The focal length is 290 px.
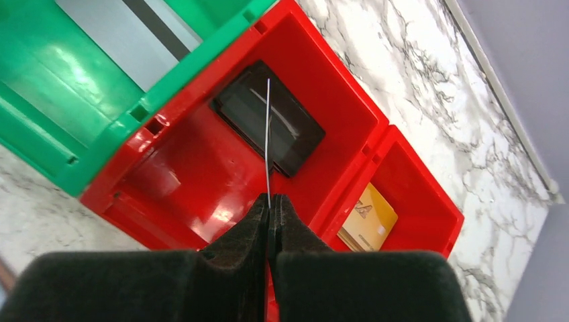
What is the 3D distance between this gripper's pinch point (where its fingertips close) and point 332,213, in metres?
0.06

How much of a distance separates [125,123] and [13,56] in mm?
114

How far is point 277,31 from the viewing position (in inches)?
8.23

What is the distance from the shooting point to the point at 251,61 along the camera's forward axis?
245mm

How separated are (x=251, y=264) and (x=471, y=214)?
1.370 feet

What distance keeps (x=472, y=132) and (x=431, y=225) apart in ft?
0.68

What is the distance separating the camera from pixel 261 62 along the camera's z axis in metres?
0.25

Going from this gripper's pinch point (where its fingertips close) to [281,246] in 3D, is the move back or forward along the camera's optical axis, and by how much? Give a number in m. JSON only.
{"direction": "back", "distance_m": 0.067}

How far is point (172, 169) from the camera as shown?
0.22 meters

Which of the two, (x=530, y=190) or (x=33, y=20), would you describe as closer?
(x=33, y=20)

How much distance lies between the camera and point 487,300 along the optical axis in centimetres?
39.6

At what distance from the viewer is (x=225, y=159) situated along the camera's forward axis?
243 millimetres

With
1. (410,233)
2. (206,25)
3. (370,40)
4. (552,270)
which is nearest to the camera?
(206,25)

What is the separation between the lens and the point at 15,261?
181mm

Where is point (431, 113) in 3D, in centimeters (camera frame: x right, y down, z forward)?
(18.4, -6.3, 36.6)

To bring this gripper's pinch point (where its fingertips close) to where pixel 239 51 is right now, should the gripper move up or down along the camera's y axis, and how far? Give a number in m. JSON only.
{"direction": "up", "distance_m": 0.084}

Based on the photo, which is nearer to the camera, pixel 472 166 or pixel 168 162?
pixel 168 162

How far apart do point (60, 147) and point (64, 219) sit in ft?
0.21

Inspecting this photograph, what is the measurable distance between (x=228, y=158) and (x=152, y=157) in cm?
5.8

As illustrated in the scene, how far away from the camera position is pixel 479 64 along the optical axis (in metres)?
0.42

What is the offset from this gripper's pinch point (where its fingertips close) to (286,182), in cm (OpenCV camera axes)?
(0.7, -0.1, 11.2)

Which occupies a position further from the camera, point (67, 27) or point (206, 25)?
point (206, 25)

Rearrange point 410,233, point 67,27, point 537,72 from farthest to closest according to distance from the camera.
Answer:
point 537,72 > point 410,233 > point 67,27

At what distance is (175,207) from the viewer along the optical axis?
223 millimetres

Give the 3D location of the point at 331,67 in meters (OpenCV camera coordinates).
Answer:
(0.032, -0.068, 0.207)

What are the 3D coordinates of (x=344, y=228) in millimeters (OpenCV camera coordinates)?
(54, 61, 272)

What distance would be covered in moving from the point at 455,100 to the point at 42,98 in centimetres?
44.2
